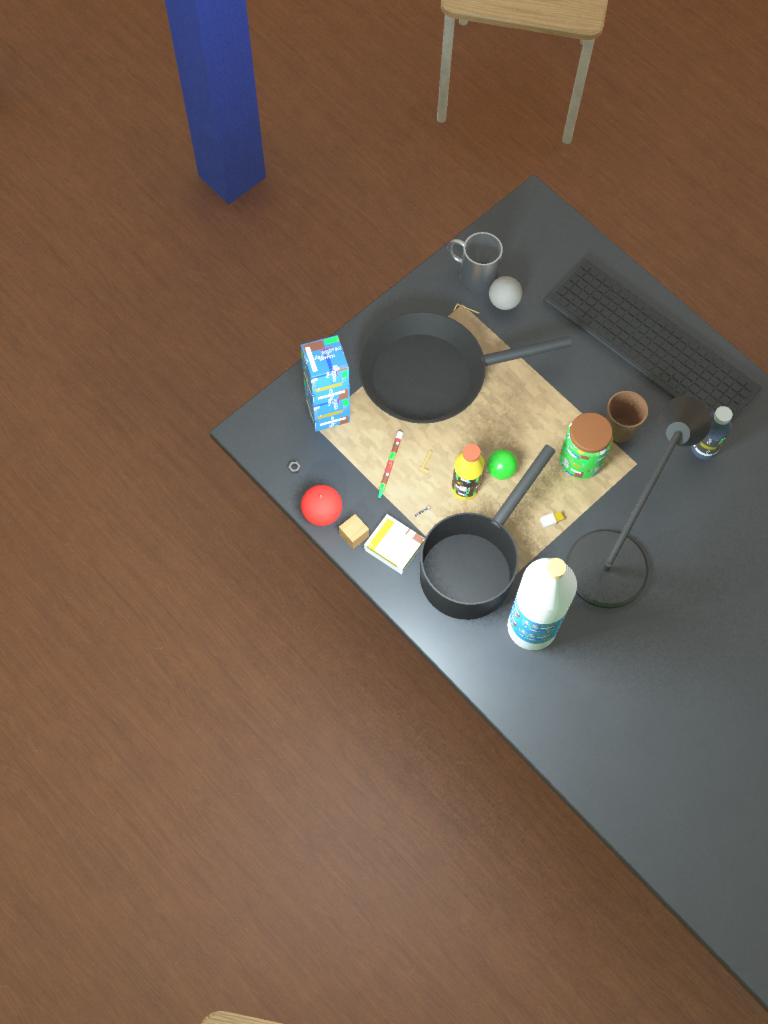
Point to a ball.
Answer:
[502,464]

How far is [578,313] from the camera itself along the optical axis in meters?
2.52

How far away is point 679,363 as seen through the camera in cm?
248.2

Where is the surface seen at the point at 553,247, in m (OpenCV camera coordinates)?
(0.340, -0.531, 2.597)

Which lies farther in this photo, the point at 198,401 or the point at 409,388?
the point at 198,401

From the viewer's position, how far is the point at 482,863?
3.06 m

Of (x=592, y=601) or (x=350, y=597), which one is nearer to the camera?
(x=592, y=601)

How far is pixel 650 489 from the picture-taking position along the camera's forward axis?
2170 mm

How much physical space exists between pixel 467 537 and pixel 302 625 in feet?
3.34

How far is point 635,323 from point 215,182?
164.7 cm

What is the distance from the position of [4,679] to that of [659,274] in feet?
6.88

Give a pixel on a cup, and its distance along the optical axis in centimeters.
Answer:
(626, 414), 243.4 centimeters

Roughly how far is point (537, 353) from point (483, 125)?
1666mm

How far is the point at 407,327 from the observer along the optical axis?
2499 millimetres

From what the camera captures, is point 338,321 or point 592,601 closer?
point 592,601

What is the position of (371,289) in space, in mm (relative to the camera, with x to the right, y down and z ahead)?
(-35, -628, 3651)

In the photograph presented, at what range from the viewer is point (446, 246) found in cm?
259.4

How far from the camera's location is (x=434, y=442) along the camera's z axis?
2.43 meters

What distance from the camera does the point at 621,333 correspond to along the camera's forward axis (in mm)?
2505
